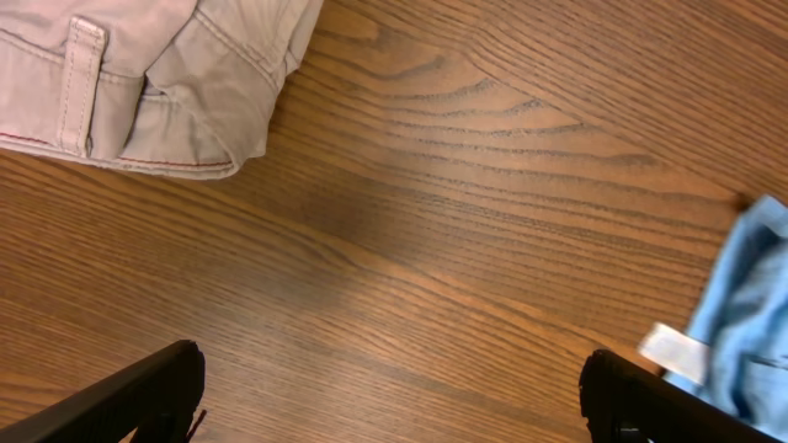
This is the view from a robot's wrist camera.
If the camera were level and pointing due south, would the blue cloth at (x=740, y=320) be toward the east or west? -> West.
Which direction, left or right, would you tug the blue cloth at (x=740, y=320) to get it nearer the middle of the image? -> Left.
